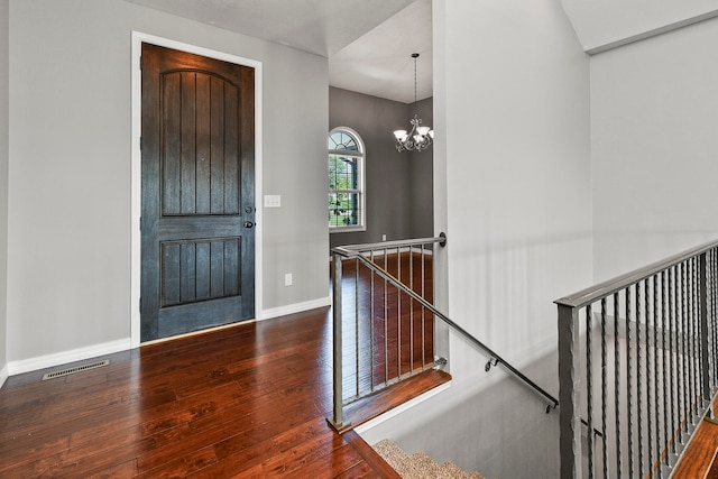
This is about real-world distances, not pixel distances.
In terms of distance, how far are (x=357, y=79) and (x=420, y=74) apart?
3.35 feet

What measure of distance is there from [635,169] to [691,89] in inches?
32.3

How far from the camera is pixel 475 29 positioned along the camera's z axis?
8.70 ft

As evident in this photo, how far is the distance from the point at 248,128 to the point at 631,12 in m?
3.77

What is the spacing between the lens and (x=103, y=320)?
273 cm

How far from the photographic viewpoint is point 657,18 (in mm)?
3416

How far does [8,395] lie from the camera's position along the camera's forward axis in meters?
2.17

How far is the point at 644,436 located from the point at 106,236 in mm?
4948

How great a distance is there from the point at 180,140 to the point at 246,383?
198 cm

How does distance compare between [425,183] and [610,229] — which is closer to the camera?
[610,229]

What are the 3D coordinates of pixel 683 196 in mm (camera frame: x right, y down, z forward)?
(3142, -412, 3543)

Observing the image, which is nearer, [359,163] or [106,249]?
[106,249]

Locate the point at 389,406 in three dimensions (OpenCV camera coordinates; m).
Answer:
(0.18, 0.96, 2.10)

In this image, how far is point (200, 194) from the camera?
310 centimetres

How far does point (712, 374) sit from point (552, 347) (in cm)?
139

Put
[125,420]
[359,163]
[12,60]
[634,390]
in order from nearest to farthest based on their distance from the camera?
[125,420] < [12,60] < [634,390] < [359,163]

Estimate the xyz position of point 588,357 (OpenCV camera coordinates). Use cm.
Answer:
(69, 35, 110)

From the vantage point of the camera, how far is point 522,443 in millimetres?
3070

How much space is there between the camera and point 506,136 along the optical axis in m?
2.96

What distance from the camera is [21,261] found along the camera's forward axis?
2.43 metres

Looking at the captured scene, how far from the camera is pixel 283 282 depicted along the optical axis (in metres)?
3.62

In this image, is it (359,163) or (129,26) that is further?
(359,163)

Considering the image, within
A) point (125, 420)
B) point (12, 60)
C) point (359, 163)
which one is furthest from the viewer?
point (359, 163)
